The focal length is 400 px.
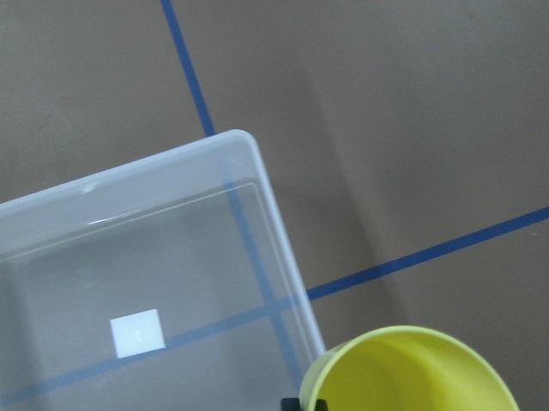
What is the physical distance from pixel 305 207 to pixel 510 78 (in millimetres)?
229

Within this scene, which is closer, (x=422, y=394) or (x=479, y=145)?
(x=422, y=394)

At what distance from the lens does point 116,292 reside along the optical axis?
0.370 meters

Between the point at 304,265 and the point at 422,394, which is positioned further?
the point at 304,265

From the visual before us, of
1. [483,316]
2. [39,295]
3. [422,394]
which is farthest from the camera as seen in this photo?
[39,295]

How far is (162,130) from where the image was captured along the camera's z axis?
390mm

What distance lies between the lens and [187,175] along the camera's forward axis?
38.0 centimetres

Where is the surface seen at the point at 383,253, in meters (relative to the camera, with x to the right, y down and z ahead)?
(0.098, 0.041, 0.361)

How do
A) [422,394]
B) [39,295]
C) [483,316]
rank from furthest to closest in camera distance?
1. [39,295]
2. [483,316]
3. [422,394]

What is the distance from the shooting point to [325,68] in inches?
15.27

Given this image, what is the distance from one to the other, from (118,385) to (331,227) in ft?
0.787

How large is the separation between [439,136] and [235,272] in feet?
0.748

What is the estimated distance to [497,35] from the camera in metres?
0.382

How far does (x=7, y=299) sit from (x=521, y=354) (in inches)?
18.46

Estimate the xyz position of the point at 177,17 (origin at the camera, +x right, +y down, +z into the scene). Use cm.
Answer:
(-10.0, -19.4, 40.6)

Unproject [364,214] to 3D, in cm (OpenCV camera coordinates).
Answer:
(8.2, 0.6, 36.7)

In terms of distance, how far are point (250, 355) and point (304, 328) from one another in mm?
55

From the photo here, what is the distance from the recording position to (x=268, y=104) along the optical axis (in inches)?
15.22

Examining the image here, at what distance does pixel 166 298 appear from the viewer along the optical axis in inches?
14.41

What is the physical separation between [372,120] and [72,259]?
31.3 cm

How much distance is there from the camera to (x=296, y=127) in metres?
0.382

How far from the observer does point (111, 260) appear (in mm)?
375

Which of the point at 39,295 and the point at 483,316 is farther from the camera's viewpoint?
the point at 39,295
